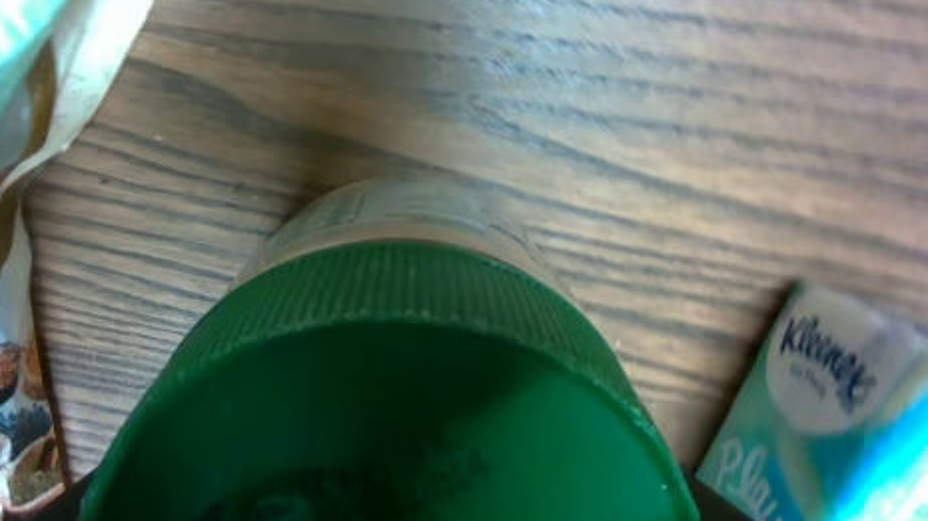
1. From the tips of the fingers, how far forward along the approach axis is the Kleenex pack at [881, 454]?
1.2 centimeters
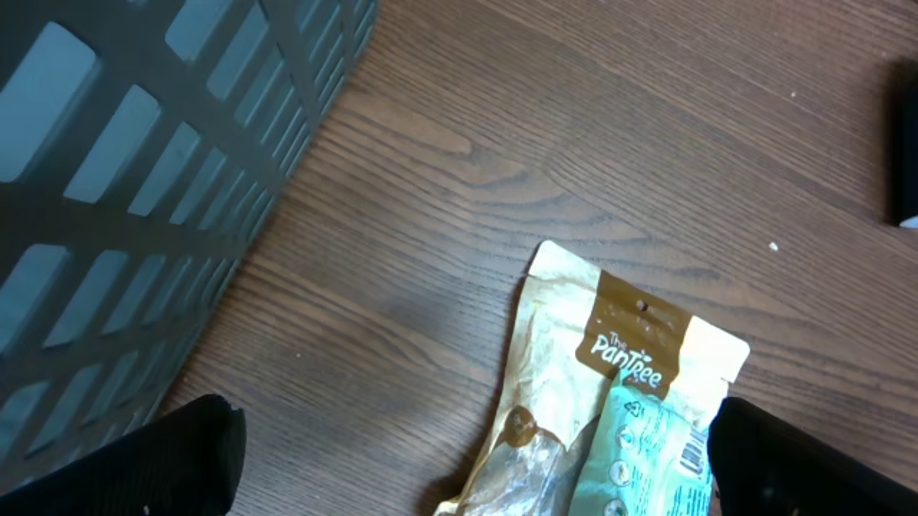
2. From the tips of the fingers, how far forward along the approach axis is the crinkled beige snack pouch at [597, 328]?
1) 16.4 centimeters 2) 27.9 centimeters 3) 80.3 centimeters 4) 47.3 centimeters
1
